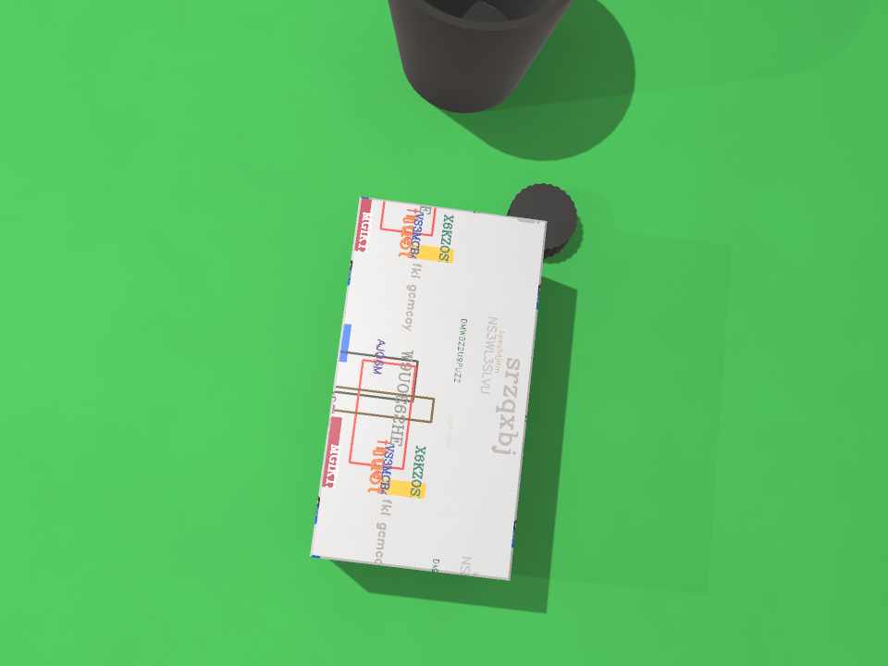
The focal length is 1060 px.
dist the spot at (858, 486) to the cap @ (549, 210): 17.0 centimetres
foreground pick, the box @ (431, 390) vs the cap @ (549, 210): the box
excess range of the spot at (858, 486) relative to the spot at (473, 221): 6.2 centimetres
